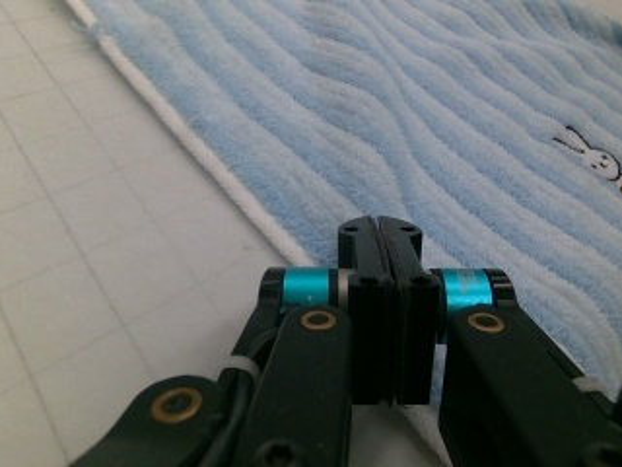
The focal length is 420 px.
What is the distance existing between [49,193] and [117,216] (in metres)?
0.021

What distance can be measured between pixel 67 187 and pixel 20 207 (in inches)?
0.49

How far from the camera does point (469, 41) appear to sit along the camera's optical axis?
0.677 ft

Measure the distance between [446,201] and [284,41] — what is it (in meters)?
0.103

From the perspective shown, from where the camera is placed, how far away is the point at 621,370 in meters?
0.093

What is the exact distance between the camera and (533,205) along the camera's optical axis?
0.137 metres

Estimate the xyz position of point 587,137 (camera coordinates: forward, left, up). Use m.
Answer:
(0.166, -0.114, 0.040)

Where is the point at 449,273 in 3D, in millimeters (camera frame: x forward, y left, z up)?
(83, -28, -8)

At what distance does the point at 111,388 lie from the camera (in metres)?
0.093

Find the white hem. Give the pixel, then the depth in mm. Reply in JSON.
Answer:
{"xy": [212, 166], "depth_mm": 136}

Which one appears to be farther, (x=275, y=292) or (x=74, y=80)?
(x=74, y=80)

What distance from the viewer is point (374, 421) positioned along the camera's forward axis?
0.298 ft

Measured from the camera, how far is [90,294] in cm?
10.6

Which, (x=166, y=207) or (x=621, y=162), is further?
(x=621, y=162)

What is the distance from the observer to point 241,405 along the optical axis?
0.061 meters

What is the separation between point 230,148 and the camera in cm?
14.2

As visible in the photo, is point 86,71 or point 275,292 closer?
point 275,292
